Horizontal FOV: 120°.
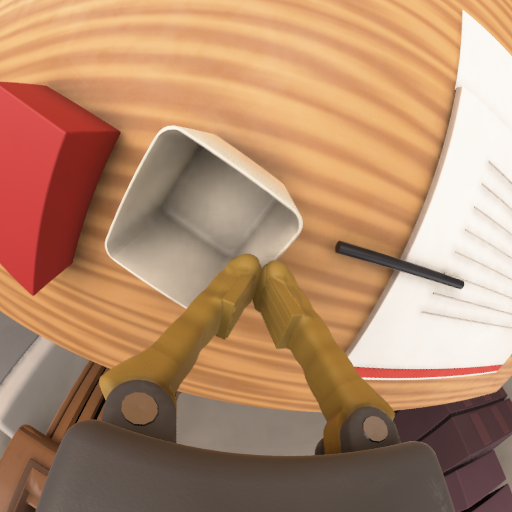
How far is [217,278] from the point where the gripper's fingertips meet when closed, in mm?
33

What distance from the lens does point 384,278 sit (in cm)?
25.0

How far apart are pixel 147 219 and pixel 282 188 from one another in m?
0.112

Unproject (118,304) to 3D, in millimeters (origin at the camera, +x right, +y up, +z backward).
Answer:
(-177, -63, -277)

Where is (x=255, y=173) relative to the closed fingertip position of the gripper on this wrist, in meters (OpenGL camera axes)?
(-0.001, 0.059, 0.003)

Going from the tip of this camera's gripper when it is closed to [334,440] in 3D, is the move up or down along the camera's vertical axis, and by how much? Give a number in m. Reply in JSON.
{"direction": "down", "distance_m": 0.044}

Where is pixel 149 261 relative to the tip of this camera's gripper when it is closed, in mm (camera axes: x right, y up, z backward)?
(-73, 9, -21)

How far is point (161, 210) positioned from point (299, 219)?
0.148 meters

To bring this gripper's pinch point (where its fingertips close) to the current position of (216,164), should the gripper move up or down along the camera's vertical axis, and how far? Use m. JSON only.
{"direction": "up", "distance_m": 0.093}

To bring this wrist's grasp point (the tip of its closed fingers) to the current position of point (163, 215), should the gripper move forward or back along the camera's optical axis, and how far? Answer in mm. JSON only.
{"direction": "forward", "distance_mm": 81}

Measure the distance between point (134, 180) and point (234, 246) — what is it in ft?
0.435

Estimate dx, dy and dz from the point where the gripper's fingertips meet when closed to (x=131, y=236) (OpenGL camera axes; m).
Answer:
(-0.091, 0.026, -0.025)

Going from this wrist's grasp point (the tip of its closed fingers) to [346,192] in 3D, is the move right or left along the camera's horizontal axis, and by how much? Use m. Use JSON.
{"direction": "right", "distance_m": 0.084}

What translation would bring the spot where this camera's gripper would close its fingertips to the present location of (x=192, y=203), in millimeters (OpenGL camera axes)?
(-59, 61, -83)

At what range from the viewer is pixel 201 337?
0.081m

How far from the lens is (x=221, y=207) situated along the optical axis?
0.219 metres

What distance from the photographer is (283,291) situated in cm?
11.0

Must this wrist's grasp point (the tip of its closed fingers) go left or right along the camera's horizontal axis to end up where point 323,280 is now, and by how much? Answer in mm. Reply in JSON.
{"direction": "right", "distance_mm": 71}

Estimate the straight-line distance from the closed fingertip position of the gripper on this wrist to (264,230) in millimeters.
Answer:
65

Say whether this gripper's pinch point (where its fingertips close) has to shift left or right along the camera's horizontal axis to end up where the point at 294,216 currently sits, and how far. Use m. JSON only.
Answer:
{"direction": "right", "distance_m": 0.022}
